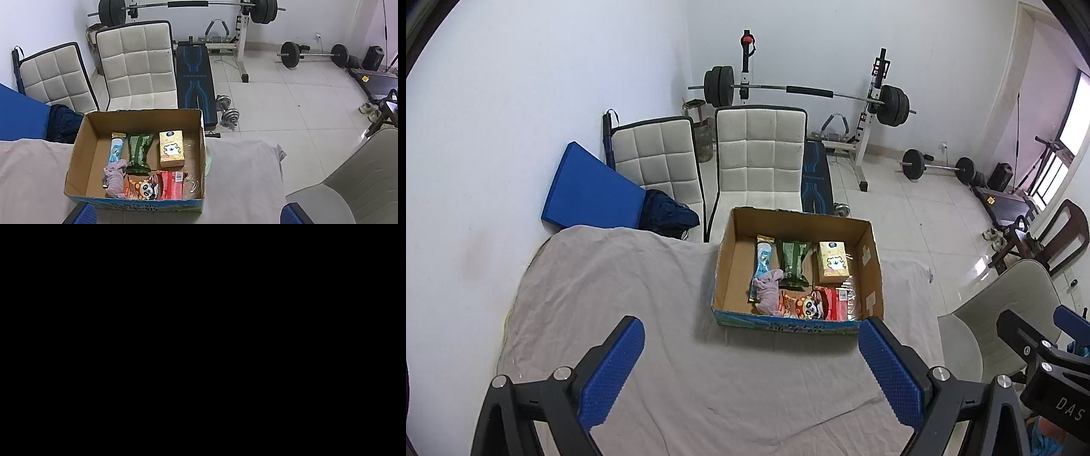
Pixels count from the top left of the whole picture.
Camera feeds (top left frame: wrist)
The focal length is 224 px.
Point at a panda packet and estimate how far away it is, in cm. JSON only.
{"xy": [144, 189], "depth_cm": 50.7}
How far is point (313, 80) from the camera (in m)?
1.908
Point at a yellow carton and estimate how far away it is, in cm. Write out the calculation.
Location: (171, 150)
Edge pixels: (170, 130), (172, 167)
Apparent span = sqrt((172 - 170)^2 + (167 - 130)^2) = 37 px
Physical span ≈ 9.6 cm
Distance = focal length * physical span / apparent span = 224 * 9.6 / 37 = 58.1 cm
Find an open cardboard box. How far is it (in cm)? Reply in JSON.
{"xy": [79, 162], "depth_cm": 52.2}
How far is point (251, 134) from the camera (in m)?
1.496
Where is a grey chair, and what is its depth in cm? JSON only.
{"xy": [370, 184], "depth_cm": 63.5}
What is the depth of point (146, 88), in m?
1.162
